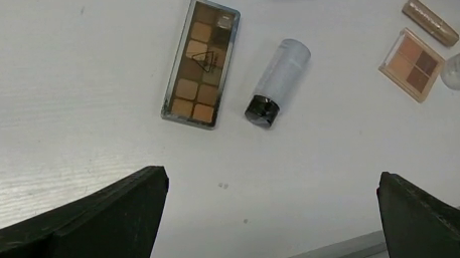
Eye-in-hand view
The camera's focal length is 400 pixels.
From the fingertips, the distance to the black cap comes to 0.23 m.
The sideways correction needed to align the end effector with the long brown eyeshadow palette at (197, 80) is 0.08 m to the left.
The gripper's remaining advance to be level with the long brown eyeshadow palette at (197, 80) is 0.20 m.
